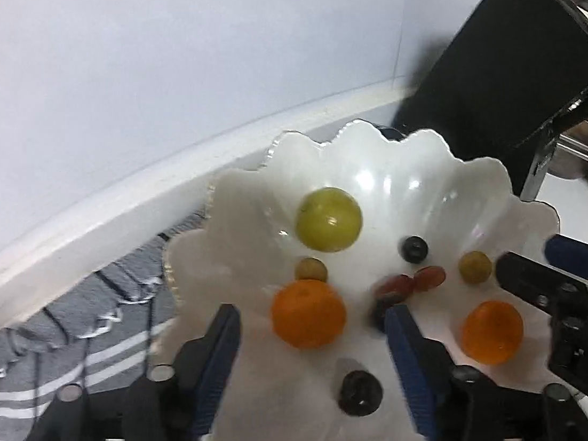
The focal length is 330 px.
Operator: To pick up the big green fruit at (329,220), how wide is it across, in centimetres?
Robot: 4.9 cm
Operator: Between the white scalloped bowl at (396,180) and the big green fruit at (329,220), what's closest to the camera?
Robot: The big green fruit, by the look of it.
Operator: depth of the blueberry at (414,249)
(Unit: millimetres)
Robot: Depth: 247 mm.
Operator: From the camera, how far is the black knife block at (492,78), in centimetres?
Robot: 21.8 cm from the camera.
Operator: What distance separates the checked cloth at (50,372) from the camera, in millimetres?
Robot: That's 179 mm.
